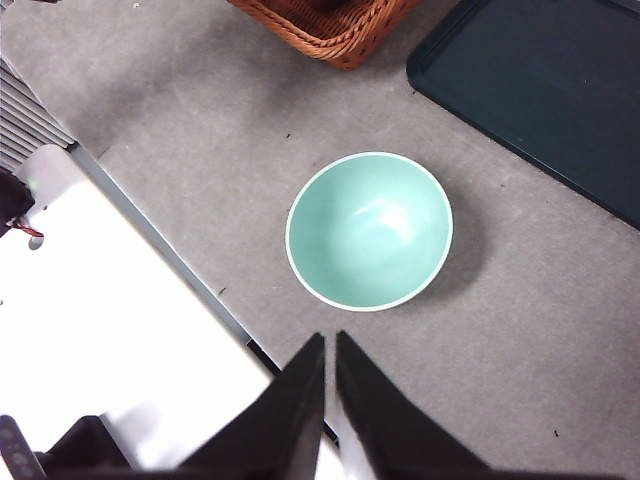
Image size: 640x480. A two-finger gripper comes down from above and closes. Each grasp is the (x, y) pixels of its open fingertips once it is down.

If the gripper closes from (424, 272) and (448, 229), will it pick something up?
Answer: No

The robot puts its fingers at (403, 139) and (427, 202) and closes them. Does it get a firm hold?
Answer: No

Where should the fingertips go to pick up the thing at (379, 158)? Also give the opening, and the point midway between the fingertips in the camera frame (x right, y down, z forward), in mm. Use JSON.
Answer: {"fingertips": [[342, 154], [354, 237]], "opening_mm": 76, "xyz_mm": [17, -36, 370]}

